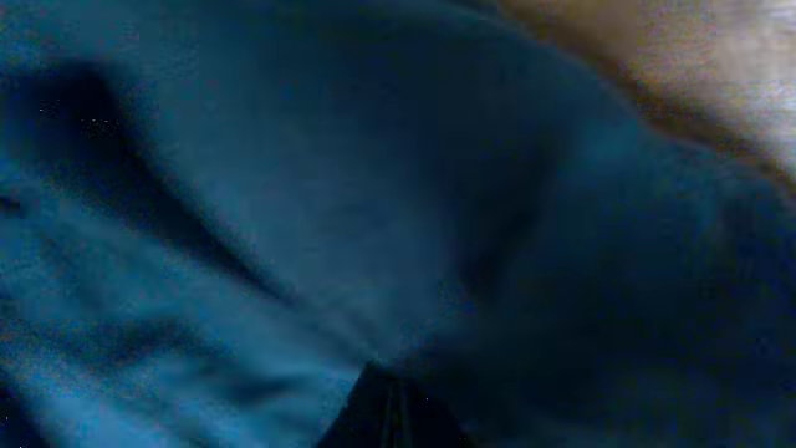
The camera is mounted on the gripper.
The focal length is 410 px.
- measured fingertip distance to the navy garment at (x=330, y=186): 1.8 in
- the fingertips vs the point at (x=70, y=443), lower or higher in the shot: higher
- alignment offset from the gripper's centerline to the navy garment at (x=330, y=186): left by 0.6 in; up by 1.6 in
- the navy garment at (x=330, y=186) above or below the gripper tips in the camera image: above
